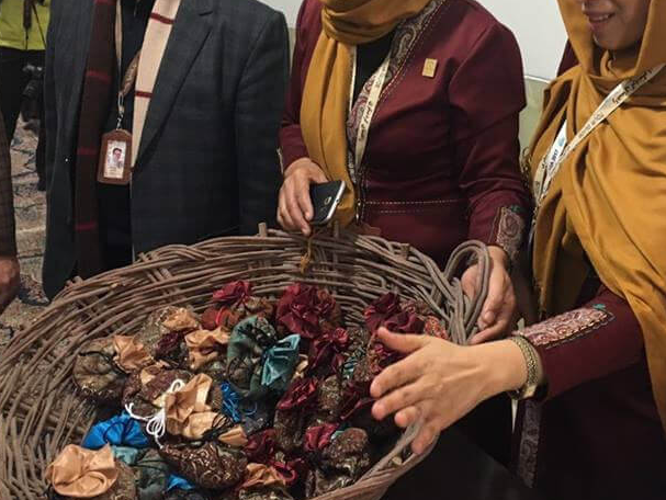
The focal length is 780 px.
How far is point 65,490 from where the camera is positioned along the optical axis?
0.83m

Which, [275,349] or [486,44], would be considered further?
[486,44]

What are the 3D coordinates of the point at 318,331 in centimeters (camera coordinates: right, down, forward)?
(-2, 11, 109)

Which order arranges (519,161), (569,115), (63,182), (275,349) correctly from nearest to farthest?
(275,349) → (569,115) → (519,161) → (63,182)

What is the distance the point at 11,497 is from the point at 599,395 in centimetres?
78

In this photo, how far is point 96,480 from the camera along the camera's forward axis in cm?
84

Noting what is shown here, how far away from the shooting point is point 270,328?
1.07m

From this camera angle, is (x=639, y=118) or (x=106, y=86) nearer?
(x=639, y=118)

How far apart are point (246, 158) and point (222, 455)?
0.87 meters

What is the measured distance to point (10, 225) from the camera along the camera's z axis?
155 cm

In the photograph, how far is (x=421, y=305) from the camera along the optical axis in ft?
3.59

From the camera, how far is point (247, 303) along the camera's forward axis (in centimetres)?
115

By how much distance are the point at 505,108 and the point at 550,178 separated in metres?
0.20

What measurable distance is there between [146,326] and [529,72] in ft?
5.80

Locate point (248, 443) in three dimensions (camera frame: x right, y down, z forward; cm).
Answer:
(-10, 22, 93)

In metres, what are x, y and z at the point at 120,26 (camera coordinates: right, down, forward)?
(-0.45, -0.47, 1.68)

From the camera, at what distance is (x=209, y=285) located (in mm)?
1241

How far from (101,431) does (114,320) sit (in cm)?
23

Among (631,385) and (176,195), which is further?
(176,195)

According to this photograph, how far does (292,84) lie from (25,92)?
2.81m

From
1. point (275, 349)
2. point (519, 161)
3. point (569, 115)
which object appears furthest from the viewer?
point (519, 161)

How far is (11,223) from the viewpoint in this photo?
1.55 metres

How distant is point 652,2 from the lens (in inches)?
37.4
